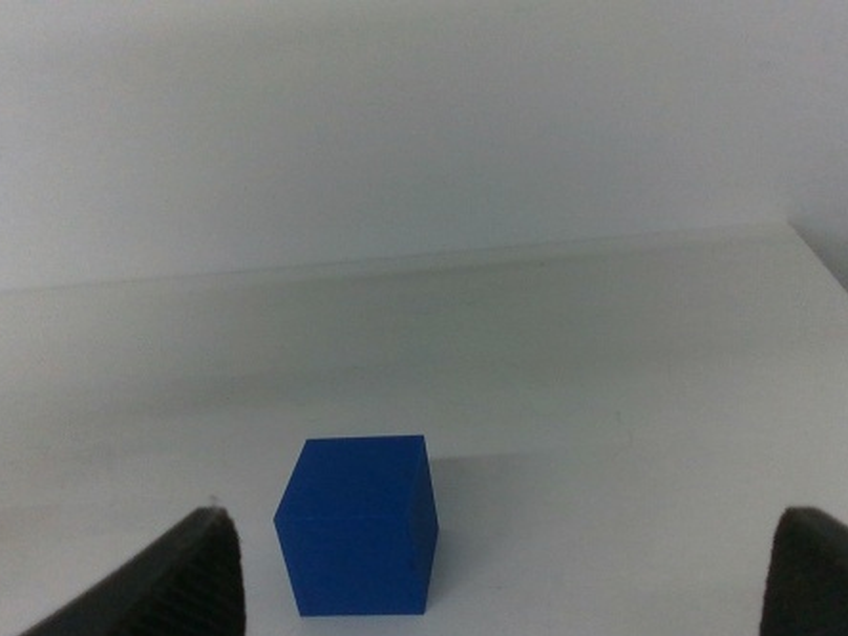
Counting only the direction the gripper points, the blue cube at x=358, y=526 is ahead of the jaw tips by 166 mm.
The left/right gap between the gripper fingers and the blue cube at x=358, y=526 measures 41 mm left.
